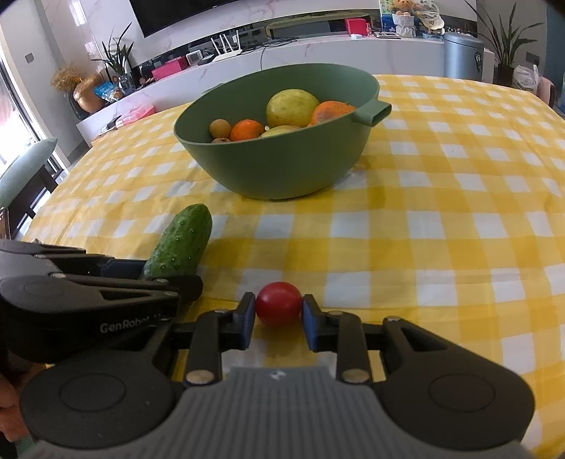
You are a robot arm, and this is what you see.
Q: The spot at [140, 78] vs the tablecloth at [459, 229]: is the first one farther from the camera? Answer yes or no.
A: Yes
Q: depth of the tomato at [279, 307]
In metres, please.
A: Its depth is about 0.131 metres.
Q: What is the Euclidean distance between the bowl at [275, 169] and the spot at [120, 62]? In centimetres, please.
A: Roughly 228.1 centimetres in a straight line.
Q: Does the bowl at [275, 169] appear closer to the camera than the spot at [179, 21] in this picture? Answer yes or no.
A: Yes
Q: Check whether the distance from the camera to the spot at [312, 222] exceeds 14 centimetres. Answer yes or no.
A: Yes
